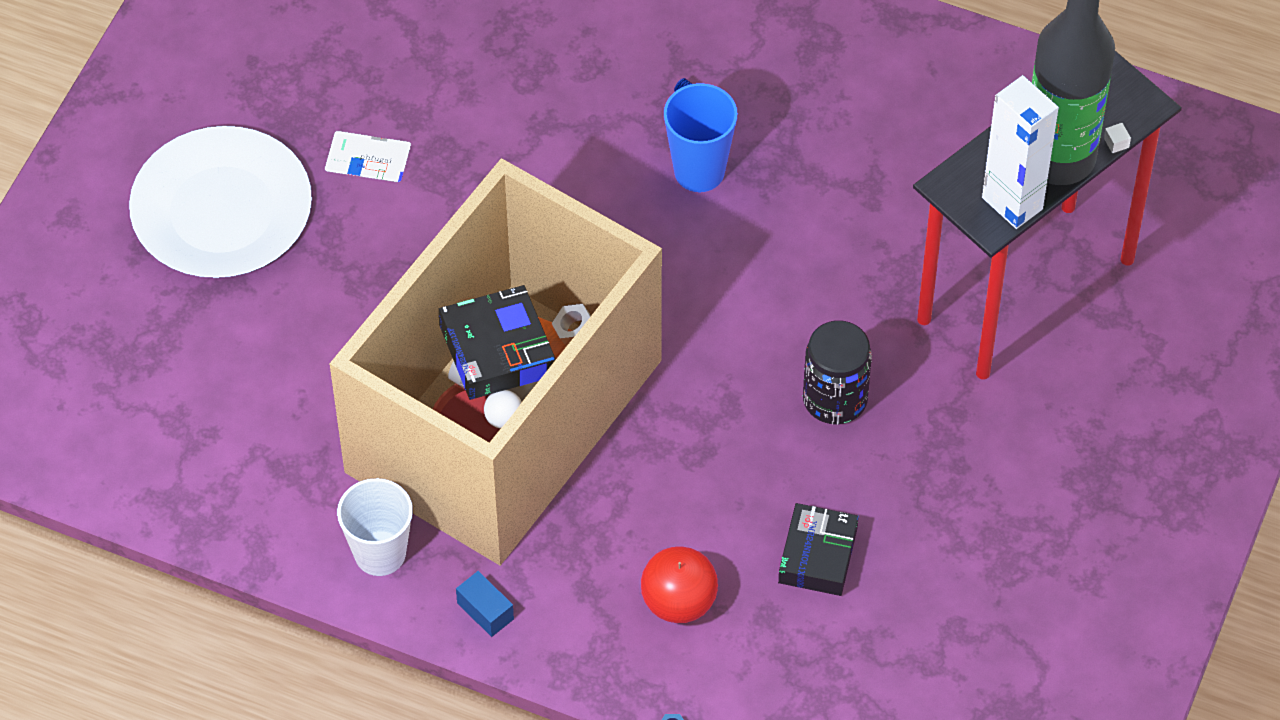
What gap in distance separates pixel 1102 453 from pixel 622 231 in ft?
1.860

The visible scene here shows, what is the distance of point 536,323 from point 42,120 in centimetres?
130.4

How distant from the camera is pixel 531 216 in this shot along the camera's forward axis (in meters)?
4.026

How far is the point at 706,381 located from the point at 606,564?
0.245 meters

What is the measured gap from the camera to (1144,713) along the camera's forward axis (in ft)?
12.828

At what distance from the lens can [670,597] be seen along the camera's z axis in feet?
12.832

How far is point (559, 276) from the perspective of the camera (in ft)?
13.421

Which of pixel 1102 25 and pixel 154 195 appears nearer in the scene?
pixel 1102 25

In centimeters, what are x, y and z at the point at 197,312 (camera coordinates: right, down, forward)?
(-47.7, -5.1, 416.3)

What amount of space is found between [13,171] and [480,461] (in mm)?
1376

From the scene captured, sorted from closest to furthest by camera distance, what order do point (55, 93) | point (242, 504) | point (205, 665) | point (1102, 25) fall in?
point (1102, 25) → point (242, 504) → point (205, 665) → point (55, 93)

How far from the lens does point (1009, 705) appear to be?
3915 millimetres

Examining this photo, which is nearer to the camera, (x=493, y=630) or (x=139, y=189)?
(x=493, y=630)

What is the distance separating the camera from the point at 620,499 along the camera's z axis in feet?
13.258

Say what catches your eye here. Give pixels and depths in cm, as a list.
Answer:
- ball [501, 407]: 392.9 cm
- nut [569, 318]: 405.0 cm

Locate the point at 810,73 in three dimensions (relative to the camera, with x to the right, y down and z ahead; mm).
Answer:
(191, -321, 4325)

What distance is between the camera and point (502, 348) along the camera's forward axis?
154.94 inches

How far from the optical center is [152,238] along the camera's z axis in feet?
13.759
